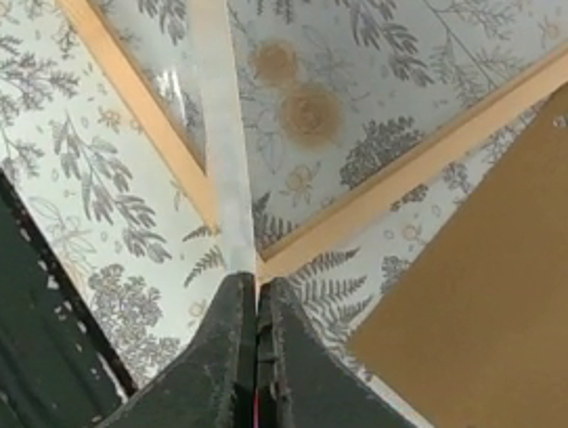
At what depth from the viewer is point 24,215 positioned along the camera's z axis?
0.496m

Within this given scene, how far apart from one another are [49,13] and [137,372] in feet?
0.742

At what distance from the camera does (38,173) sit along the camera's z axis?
19.47 inches

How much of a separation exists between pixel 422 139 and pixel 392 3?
9.1 centimetres

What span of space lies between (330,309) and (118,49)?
206mm

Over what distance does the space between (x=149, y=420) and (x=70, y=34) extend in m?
0.454

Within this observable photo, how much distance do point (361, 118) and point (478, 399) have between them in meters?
0.194

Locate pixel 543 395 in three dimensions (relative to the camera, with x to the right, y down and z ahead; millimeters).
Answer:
(168, 117, 536)

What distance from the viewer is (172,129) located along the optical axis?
49.3 centimetres

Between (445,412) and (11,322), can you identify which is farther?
(445,412)

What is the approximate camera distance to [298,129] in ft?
1.708

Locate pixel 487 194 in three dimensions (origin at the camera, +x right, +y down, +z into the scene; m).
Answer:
(0.132, -0.013, 0.536)

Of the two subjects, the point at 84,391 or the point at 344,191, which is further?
the point at 344,191

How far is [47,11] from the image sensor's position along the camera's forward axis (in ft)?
1.640

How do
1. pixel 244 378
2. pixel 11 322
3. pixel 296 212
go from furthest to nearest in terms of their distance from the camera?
pixel 296 212 → pixel 11 322 → pixel 244 378

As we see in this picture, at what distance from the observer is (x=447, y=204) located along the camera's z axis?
53.3cm

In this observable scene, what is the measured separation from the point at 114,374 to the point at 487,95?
0.297 metres

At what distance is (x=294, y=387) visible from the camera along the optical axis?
3.66 inches

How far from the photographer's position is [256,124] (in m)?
0.517

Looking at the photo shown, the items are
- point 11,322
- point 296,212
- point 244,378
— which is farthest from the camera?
point 296,212

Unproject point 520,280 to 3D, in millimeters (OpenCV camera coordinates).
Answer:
(153, 43, 537)

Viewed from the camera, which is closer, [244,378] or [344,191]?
[244,378]

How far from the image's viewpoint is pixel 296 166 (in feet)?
1.704
